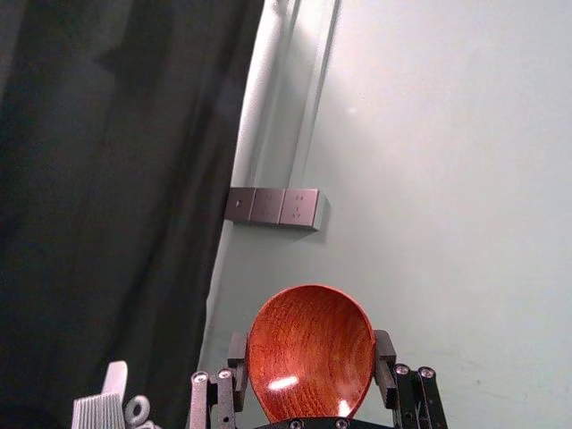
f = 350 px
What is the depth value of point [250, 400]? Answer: about 0.783m
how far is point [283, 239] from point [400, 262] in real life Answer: about 0.280m
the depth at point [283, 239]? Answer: about 0.847m
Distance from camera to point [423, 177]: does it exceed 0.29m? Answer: yes
